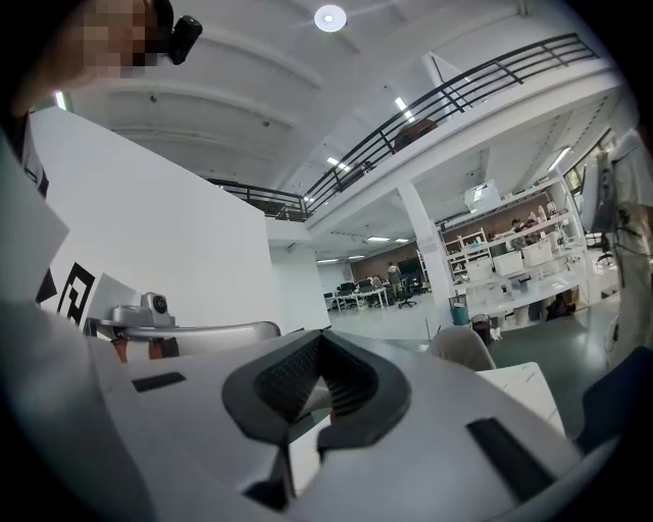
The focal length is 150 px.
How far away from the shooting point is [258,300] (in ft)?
3.742

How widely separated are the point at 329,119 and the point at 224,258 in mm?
4152

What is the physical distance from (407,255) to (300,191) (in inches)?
216.26

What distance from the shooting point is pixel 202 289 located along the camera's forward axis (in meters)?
0.854

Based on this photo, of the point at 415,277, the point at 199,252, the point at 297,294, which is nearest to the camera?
the point at 199,252

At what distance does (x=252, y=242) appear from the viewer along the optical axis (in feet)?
4.192

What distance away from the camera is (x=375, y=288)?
18.725 ft

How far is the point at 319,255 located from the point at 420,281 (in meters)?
4.560

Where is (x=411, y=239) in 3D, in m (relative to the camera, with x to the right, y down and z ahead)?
(3.760, -0.828, 6.205)

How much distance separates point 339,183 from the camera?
3.113 m

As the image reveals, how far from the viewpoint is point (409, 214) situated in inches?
77.93

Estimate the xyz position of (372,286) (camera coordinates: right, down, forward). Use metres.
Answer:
(1.798, 1.111, 5.674)

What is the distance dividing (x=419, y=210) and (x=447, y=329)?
1.698 meters

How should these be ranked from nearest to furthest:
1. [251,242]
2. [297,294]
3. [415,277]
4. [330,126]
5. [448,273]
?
1. [251,242]
2. [448,273]
3. [330,126]
4. [297,294]
5. [415,277]

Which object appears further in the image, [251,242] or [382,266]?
[382,266]

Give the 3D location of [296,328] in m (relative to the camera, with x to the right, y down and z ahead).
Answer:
(-0.865, 2.091, 4.257)

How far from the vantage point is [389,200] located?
2.708 m

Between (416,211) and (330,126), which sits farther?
(330,126)

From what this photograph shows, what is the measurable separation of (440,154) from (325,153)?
4.847 m

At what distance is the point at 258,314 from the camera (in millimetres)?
1097

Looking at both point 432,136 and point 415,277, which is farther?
point 415,277

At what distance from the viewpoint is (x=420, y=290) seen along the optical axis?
6.060 metres

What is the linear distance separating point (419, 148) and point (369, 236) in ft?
11.374
